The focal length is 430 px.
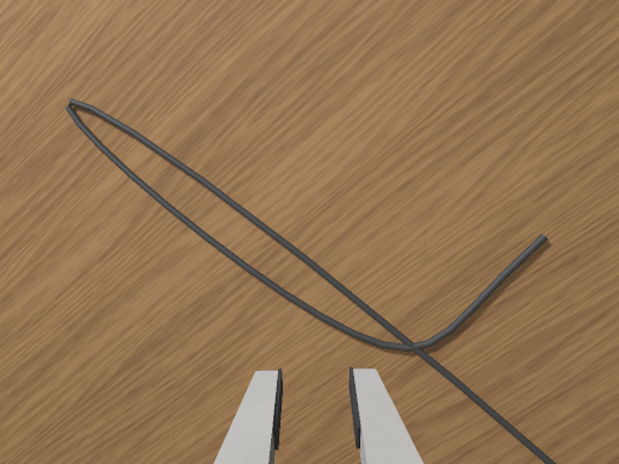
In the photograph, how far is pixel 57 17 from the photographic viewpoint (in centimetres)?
22.3

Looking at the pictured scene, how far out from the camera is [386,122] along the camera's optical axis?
0.196 metres

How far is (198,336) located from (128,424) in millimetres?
66

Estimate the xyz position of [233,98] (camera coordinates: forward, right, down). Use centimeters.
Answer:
(20.9, -3.7, -6.5)

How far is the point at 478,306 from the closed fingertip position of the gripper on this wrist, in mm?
97

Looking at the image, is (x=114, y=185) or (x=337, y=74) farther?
(x=114, y=185)

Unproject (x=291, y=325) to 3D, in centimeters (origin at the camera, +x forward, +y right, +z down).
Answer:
(21.2, -0.9, 4.6)

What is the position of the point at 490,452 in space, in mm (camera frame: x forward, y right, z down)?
(198, 84, 102)

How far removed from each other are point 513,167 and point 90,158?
0.208 meters

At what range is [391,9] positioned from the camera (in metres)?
0.192

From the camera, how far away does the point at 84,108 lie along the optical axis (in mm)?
220

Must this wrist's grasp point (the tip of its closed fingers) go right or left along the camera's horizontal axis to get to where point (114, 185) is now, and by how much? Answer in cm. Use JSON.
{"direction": "left", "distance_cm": 10.4}

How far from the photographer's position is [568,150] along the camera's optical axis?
18.3 cm

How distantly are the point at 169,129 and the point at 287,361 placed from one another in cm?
13.0

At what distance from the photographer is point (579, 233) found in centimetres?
18.5

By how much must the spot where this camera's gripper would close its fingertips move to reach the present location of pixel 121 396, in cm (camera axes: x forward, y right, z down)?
(10.3, -10.4, 4.5)

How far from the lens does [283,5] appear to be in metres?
0.201

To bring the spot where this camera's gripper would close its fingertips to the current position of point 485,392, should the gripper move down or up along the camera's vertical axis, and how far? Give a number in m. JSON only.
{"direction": "down", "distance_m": 0.029}

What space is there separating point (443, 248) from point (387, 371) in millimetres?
64

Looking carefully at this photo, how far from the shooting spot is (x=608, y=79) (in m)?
0.178

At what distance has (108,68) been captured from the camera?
0.220 m

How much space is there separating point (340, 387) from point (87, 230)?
0.509 ft

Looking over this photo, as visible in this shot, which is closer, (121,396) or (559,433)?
(559,433)

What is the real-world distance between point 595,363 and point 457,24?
16.0 centimetres
